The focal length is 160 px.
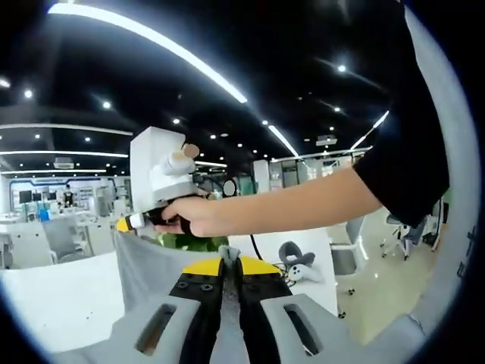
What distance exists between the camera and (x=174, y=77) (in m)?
2.114

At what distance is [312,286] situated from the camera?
40.9 centimetres

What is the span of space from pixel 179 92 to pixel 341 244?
3247 millimetres

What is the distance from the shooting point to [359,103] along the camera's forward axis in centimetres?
294.9

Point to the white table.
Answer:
(53, 295)

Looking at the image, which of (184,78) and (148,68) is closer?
(148,68)

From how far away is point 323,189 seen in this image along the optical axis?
0.165 m

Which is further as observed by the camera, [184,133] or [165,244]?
[184,133]

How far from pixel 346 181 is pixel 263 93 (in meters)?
3.354

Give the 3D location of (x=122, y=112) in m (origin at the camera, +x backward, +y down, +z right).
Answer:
(-2.478, -1.519, -2.410)

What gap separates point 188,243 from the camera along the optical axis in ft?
1.869

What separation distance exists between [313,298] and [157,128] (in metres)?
4.218

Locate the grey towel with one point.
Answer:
(152, 262)

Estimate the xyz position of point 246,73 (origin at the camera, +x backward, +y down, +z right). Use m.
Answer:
(-2.277, -1.923, 0.164)

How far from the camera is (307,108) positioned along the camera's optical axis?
11.387ft

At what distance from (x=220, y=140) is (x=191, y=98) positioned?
2.165 metres

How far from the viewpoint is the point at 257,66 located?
2.123 metres

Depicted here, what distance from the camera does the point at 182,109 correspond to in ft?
10.055

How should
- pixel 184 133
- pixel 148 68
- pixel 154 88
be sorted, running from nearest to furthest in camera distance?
pixel 148 68 < pixel 154 88 < pixel 184 133
